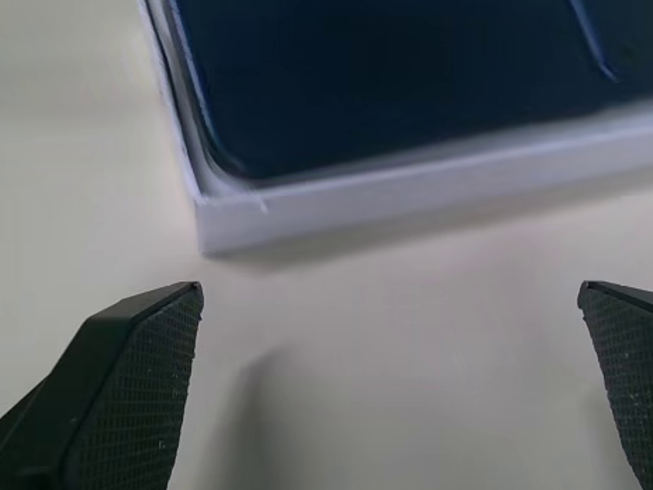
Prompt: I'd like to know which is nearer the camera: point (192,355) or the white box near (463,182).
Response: point (192,355)

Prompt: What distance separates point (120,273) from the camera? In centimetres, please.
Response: 12.9 cm

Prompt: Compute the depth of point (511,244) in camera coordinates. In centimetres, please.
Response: 14.8 cm

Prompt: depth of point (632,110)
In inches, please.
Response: 6.6 in

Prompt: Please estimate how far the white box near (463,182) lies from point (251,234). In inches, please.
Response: 2.3 in

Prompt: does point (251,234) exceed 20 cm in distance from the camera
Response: no

